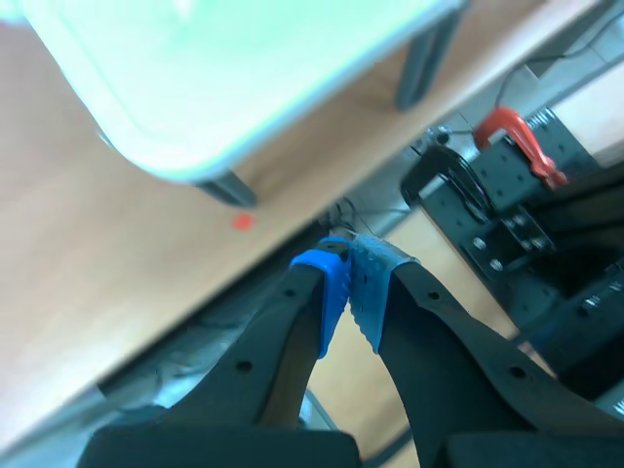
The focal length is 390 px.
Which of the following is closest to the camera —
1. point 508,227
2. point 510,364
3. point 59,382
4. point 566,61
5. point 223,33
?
point 510,364

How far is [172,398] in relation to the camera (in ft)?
3.819

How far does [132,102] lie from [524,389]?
0.933 ft

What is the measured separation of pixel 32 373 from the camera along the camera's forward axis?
486mm

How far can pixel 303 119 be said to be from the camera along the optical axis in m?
0.492

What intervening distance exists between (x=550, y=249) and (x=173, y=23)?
1.285ft

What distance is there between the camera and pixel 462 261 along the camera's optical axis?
453mm

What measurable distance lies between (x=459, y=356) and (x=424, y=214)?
15.90 inches

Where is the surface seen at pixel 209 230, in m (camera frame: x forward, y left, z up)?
(0.490, 0.135, 0.014)

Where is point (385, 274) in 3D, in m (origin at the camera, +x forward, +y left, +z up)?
(0.107, -0.020, -0.009)

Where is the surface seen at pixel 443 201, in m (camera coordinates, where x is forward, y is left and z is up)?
(0.455, -0.152, 0.048)

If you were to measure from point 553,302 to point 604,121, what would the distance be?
22.4 centimetres

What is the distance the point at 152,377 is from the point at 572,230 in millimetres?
1130

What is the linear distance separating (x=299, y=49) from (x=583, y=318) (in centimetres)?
41.6

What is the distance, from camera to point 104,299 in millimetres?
491

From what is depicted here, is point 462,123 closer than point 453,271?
No

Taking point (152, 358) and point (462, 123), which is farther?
point (462, 123)

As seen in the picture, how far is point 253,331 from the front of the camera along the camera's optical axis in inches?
3.15

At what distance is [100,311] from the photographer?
0.490 metres

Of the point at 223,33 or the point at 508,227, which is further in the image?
the point at 508,227

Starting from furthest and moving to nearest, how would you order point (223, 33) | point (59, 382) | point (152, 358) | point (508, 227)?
point (152, 358), point (59, 382), point (508, 227), point (223, 33)

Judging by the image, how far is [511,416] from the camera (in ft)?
0.197

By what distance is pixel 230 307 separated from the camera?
2.079 ft
